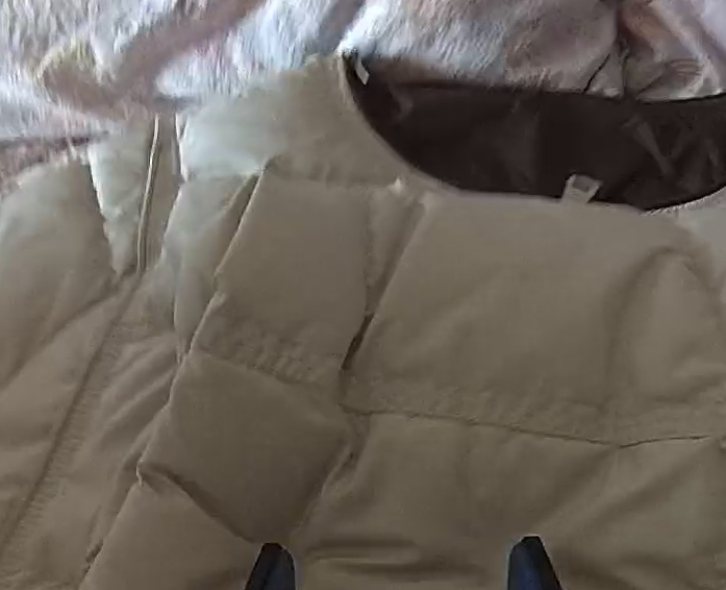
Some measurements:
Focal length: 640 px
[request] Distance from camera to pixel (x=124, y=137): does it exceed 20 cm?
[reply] Yes.
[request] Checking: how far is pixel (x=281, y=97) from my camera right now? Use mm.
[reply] Looks like 271 mm.
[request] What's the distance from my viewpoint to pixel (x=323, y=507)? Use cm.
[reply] About 13.9 cm.
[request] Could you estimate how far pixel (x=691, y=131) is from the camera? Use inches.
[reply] Close to 9.3 in.
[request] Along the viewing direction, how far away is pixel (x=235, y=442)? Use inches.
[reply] That's 5.4 in.
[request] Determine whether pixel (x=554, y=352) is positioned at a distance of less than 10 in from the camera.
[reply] Yes.
